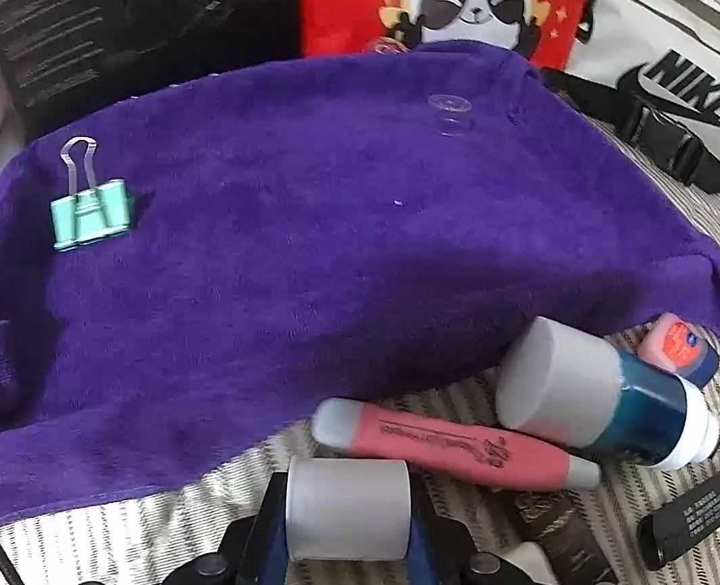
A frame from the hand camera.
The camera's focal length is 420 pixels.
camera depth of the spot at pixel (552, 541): 10 centimeters.
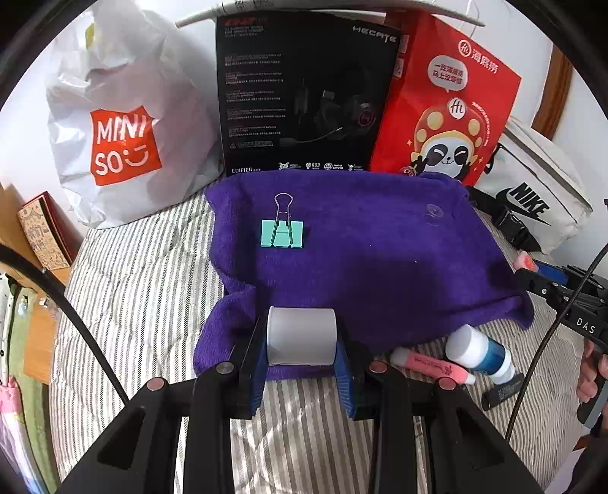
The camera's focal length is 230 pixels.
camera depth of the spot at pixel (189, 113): 19 centimeters.
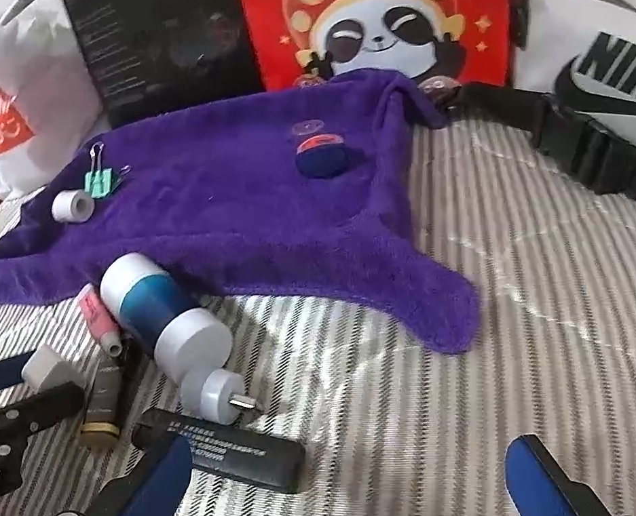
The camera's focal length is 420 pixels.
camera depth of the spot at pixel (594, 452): 12 centimeters.
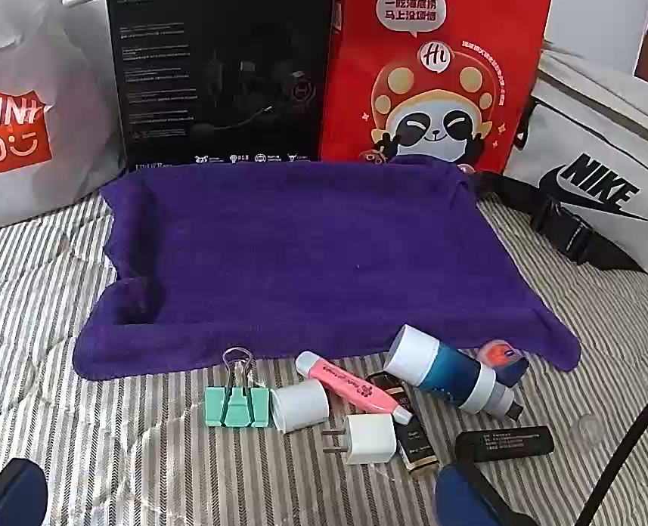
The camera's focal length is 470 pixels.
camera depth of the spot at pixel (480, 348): 36 centimeters.
